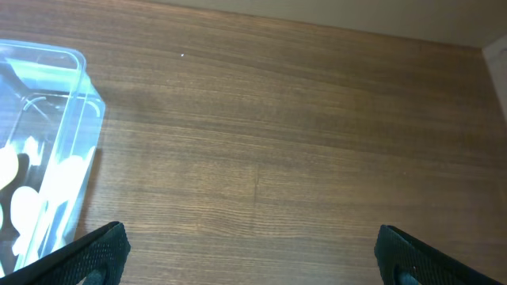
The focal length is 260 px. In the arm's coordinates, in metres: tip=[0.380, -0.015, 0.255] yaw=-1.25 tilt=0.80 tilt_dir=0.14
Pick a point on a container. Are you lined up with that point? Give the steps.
Container: at (51, 104)
Where the gripper would land, going straight down: (214, 237)
Offset right in the image ≈ -0.240 m
Offset up in the image ≈ 0.175 m
Image right, in the arm's axes = (cos(yaw), sin(yaw)) = (cos(-1.25), sin(-1.25)) = (0.315, -0.949)
Image up, in the arm's axes = (-sin(yaw), cos(yaw)) = (0.949, 0.315)
Move = offset right * image right + offset up * image up = -0.240 * (0.315, -0.949) + 0.175 * (0.949, 0.315) = (0.090, 0.283) m
New position = tip + move = (0.380, -0.015) + (0.090, 0.283) = (0.470, 0.268) m
Distance to move = sqrt(0.090^2 + 0.283^2) = 0.297 m
Lined up (within 0.02 m)? 0.297 >= 0.02, so no
